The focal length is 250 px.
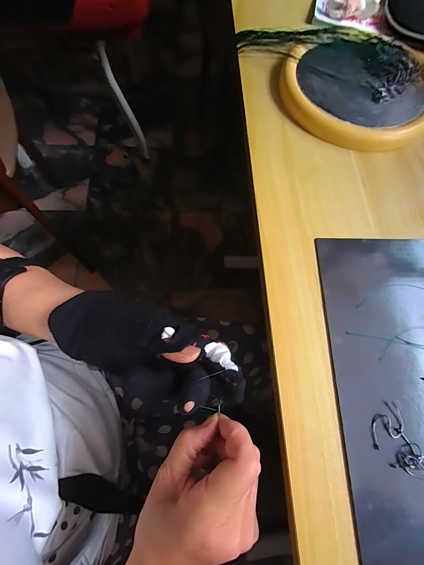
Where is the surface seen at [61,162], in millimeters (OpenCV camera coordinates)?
(-742, -584, 1312)

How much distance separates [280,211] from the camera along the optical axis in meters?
0.260

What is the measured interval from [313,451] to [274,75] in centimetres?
40.4

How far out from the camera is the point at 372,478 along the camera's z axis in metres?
0.170

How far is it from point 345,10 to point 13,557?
68.2cm

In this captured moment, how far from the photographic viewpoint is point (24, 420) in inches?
8.85

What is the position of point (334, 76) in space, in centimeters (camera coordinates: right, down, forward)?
(14.3, -23.9, 31.6)

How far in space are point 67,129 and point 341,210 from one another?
5.220 feet

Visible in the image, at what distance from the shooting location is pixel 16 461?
0.213 m

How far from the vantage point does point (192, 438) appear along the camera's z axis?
0.615ft

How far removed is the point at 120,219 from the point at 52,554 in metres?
1.142

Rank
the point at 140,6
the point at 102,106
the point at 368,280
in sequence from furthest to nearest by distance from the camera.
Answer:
the point at 102,106
the point at 140,6
the point at 368,280

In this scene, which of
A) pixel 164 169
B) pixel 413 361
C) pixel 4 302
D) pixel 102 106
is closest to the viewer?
pixel 413 361

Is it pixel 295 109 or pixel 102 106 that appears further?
pixel 102 106

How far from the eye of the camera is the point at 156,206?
1224 mm

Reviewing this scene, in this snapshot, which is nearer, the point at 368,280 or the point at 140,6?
the point at 368,280

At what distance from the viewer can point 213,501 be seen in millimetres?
146

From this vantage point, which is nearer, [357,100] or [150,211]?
[357,100]

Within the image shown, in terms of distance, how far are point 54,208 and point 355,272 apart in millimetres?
1356

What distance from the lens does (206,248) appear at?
115.5 centimetres

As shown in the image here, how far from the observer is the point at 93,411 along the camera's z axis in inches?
12.87

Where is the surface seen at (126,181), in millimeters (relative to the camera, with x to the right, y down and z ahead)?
(-424, -491, 1304)

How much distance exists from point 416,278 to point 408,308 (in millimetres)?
31
